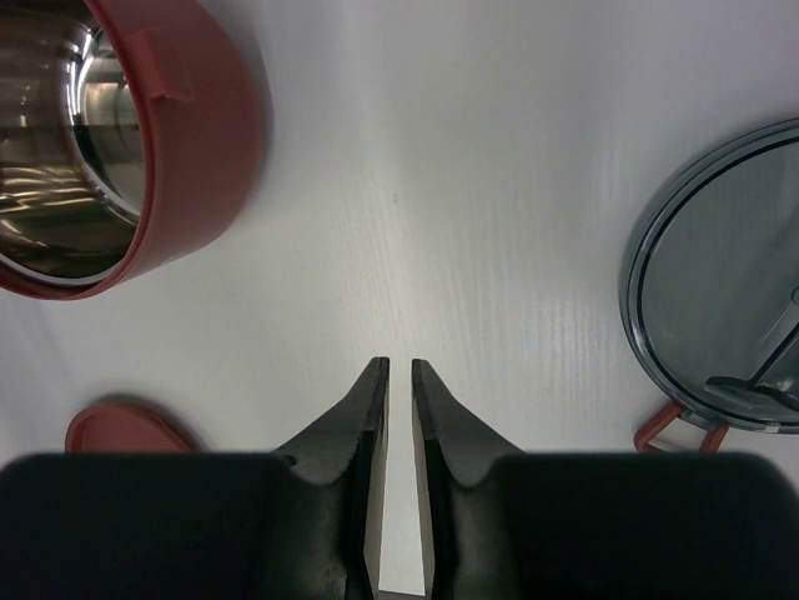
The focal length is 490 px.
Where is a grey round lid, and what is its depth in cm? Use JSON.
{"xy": [712, 274], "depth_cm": 21.9}
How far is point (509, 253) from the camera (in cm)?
24.9
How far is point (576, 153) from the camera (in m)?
0.22
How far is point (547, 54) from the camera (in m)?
0.21
